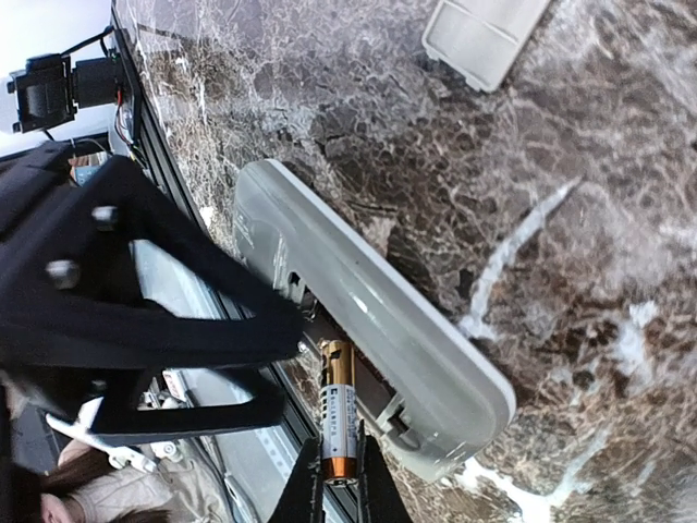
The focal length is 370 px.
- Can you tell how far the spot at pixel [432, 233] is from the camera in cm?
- That's 9.9 cm.
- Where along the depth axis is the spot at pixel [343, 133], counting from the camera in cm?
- The spot at pixel [343, 133] sits about 11.5 cm away.
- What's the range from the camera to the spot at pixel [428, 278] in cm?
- The camera is 10.4 cm from the spot at pixel [428, 278].
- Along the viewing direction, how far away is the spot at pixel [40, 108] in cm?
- 29.8 cm, roughly.
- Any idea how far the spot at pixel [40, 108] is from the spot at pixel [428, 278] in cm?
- I'd say 44.1 cm.
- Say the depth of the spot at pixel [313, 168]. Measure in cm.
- 13.3 cm.
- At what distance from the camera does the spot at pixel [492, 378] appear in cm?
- I'd estimate 8.2 cm.
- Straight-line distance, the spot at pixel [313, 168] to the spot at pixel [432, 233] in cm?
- Just about 5.6 cm.
